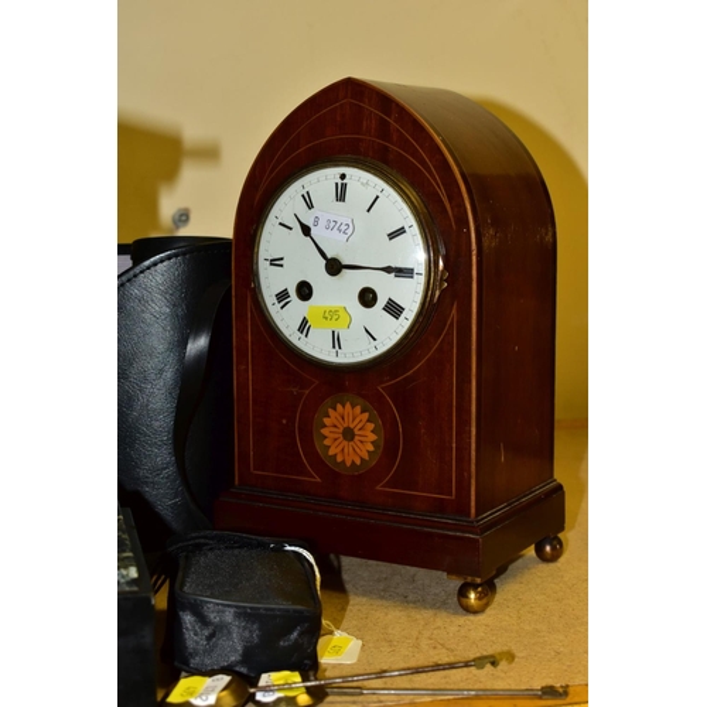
So how far away from us is the case strap near (x=194, y=382) in this picture (cm)? Roughly is fine. Answer: 79
Measure the black leather case near (x=160, y=383) to the clock plinth base near (x=402, y=529), straight line. Answer in cm. Roughly is fine. Answer: 15
Depth reading at the white enamel clock dial near (x=344, y=263) (cm)? Roughly is fine. Answer: 76
Determine the distance from the case strap near (x=194, y=382) to the arched clock case near (x=398, y=337). Answer in cm. Roughly is fine. Answer: 11
Quick check: how far is the point at (x=197, y=341) from the white enamel clock dial near (x=344, y=263) (cm)? Roughly is fine. Answer: 9
